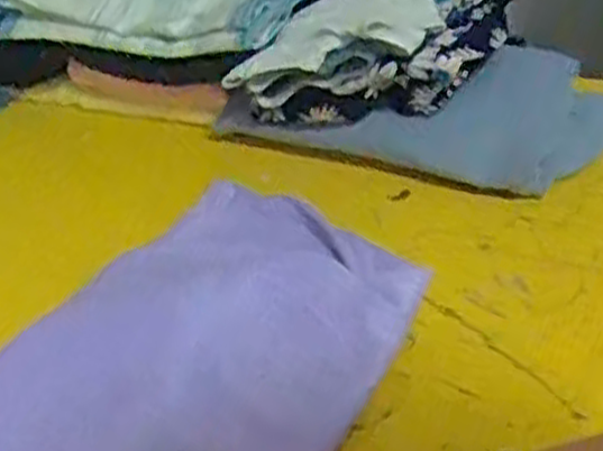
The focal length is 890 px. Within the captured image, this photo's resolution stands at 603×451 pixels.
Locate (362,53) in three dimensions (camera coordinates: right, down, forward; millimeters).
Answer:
(38, -108, 550)

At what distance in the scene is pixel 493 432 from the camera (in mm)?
436

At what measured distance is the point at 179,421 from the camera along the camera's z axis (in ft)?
1.44

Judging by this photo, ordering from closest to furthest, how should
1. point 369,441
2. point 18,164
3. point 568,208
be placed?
point 369,441, point 568,208, point 18,164

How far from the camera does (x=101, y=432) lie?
43.3 cm

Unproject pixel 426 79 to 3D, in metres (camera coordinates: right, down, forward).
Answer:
(0.078, -0.092, 0.550)

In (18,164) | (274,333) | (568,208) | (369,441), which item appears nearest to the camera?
(369,441)

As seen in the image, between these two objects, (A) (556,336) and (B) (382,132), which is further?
(B) (382,132)

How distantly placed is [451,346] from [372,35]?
197 millimetres

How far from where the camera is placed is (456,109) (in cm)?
56.6

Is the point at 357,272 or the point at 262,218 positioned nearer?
the point at 357,272

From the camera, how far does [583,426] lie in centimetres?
42.6

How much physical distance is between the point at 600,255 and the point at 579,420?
0.12 meters

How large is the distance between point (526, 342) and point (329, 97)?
8.38 inches

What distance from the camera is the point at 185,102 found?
68.4cm

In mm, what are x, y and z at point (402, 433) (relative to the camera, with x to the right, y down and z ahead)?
(50, 103, 441)

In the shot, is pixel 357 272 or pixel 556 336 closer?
pixel 556 336

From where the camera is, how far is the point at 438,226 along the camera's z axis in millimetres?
555

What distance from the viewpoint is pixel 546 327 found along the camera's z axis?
47.7cm

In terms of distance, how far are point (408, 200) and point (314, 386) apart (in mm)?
171

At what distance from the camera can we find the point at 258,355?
474 millimetres

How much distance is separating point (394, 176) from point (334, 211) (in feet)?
0.19

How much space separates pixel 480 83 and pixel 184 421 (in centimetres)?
28.2
